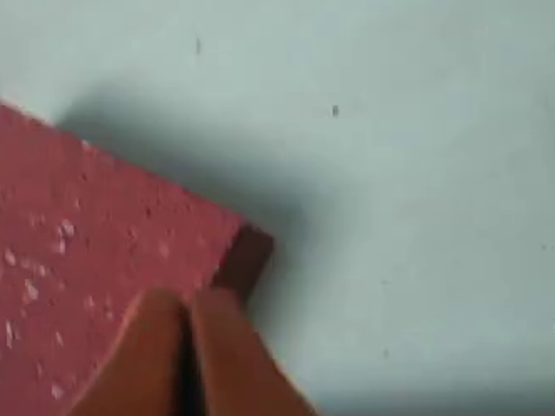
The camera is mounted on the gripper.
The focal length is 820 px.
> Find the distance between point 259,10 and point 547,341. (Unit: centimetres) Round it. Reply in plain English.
Straight-line distance, point 259,10 to point 547,341: 16 centimetres.
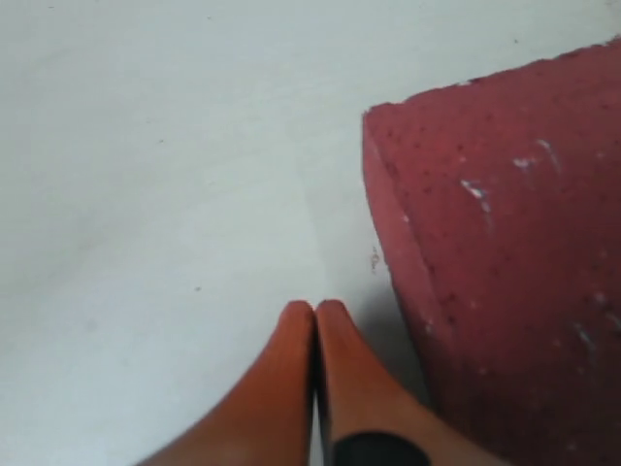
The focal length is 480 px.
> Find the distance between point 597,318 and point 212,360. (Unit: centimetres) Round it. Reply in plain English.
Straight-line distance, point 597,318 to point 212,360: 10 centimetres.
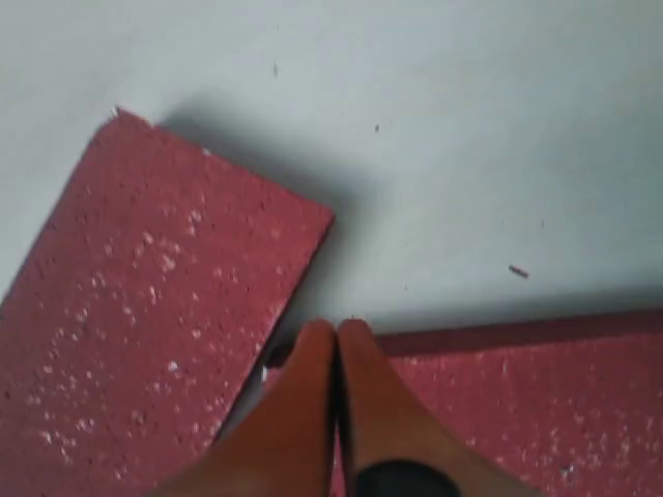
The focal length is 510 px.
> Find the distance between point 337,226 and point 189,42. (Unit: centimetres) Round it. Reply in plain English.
Straight-line distance, point 337,226 to point 189,42: 13 centimetres.
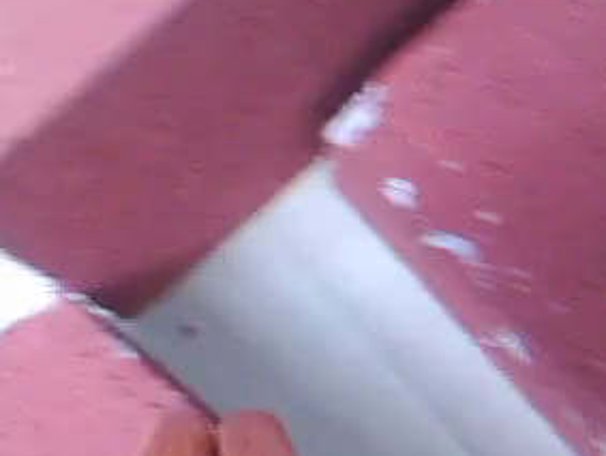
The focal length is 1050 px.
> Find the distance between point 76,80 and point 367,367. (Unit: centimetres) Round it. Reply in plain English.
Straight-line distance, point 76,80 to point 367,367: 12 centimetres.
